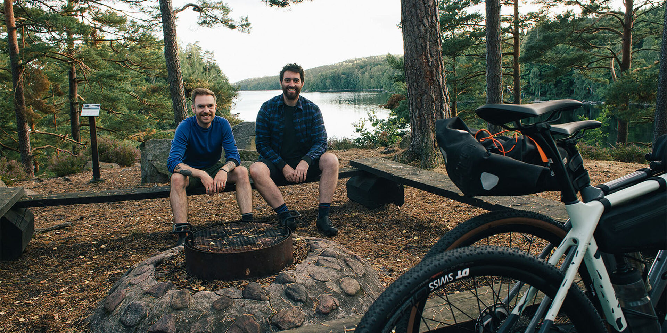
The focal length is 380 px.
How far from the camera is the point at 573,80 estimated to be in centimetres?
4834

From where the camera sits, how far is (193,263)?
2070 mm

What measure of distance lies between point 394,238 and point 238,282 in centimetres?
164

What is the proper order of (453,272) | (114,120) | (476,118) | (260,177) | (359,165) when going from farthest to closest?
(476,118)
(114,120)
(359,165)
(260,177)
(453,272)

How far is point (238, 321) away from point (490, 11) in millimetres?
9979

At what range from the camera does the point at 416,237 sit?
329 cm

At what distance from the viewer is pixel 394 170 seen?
3.77 metres

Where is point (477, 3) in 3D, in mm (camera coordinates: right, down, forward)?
(5657, -6394, 15047)

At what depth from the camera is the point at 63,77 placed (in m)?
16.1

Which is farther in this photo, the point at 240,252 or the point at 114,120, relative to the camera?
the point at 114,120

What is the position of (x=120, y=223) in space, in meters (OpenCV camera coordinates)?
(-2.28, 0.61, 4.09)

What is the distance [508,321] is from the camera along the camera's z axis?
1114 millimetres

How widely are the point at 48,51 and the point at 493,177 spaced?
12640 mm

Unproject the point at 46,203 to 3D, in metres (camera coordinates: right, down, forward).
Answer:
(-2.48, 0.32, 3.31)

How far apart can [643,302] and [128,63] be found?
591 inches

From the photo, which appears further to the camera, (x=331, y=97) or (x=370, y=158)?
(x=331, y=97)

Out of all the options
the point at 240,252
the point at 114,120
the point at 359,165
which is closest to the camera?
the point at 240,252

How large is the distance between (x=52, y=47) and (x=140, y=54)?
3.42 metres

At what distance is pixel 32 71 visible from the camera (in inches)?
538

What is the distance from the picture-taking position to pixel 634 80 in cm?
1211

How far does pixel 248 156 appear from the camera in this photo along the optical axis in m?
6.56

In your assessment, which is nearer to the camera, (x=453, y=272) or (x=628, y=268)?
(x=453, y=272)

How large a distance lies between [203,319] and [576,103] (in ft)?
5.69
